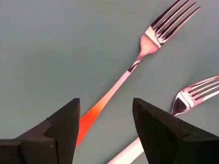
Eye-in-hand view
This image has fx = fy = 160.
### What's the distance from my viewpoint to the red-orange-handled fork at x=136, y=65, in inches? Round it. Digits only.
7

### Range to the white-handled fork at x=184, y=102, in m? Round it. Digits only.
0.18

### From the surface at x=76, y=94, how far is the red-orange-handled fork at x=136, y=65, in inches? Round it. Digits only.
3

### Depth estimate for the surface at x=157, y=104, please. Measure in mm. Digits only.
177

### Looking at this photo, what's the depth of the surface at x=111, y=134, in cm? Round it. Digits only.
18

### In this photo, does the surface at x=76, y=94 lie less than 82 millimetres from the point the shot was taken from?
nope

